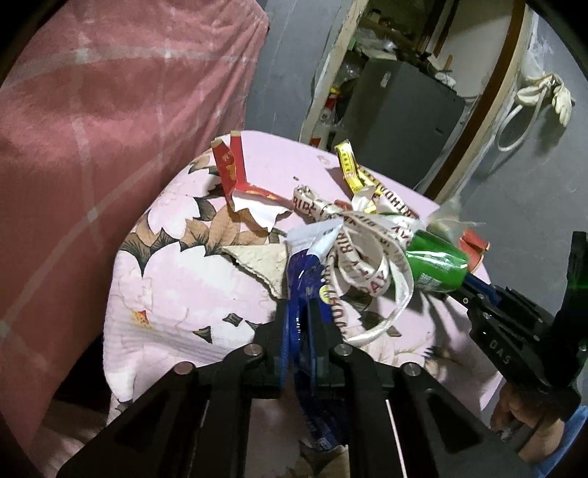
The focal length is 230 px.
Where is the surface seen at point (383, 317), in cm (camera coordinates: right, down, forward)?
(6.7, 5.2, 15.6)

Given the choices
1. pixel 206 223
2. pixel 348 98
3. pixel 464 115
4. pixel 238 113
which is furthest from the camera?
pixel 348 98

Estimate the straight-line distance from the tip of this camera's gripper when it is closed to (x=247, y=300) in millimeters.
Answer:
29

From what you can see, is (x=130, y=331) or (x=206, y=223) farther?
(x=206, y=223)

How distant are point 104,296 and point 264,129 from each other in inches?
28.32

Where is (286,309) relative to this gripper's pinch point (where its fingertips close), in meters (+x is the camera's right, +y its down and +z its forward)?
(-0.004, -0.004, -0.020)

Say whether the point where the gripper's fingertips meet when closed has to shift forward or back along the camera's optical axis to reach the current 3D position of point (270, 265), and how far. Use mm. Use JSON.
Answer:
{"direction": "forward", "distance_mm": 23}

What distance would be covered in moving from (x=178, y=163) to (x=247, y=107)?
53.1 centimetres

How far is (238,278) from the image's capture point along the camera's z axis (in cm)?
14.1

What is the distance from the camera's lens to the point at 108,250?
13.9 cm

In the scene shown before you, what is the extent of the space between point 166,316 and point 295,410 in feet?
0.299

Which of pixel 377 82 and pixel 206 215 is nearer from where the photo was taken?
pixel 206 215

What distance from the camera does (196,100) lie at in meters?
0.224

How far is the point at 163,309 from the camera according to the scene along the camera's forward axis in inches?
4.30

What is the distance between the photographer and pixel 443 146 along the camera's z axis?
1039 mm

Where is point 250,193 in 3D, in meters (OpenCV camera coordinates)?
(-0.039, -0.047, 0.187)

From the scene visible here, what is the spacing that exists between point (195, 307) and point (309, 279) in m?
0.068

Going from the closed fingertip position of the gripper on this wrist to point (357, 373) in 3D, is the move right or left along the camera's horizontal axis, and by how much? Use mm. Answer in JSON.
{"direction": "right", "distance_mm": 21}

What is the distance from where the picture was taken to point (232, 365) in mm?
70

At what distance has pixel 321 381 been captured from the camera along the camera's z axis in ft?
0.218

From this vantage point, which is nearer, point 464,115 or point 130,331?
point 130,331

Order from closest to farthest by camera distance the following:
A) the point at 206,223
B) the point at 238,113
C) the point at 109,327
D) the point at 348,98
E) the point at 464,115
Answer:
the point at 109,327
the point at 206,223
the point at 238,113
the point at 464,115
the point at 348,98

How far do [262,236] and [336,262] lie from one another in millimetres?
61

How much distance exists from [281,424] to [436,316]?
0.532 ft

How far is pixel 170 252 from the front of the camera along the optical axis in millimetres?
136

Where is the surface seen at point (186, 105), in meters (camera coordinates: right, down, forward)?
(-0.128, -0.167, 0.204)

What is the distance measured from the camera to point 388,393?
0.064 meters
